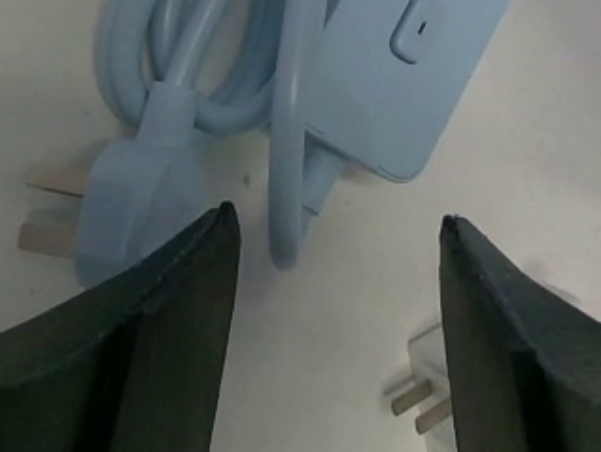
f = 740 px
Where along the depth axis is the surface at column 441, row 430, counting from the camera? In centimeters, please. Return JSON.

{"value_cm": 27.4}

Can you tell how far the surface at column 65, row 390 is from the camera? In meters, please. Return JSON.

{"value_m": 0.071}

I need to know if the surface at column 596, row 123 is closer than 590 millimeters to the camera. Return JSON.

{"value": true}

